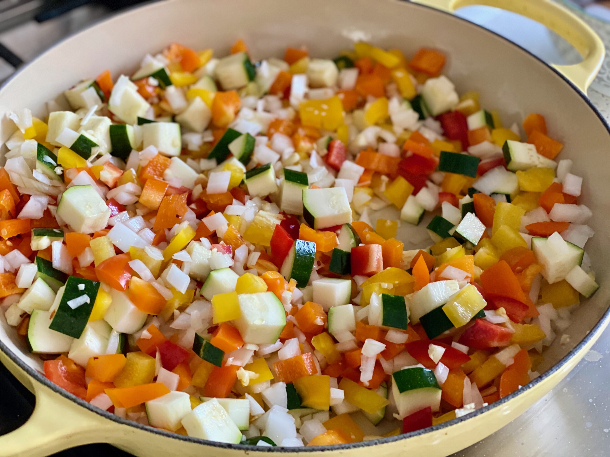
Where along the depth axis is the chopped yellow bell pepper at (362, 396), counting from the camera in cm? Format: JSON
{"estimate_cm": 35.7}
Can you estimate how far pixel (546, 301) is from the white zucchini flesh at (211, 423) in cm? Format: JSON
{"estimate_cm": 17.2}
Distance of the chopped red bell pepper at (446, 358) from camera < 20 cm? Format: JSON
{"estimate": false}
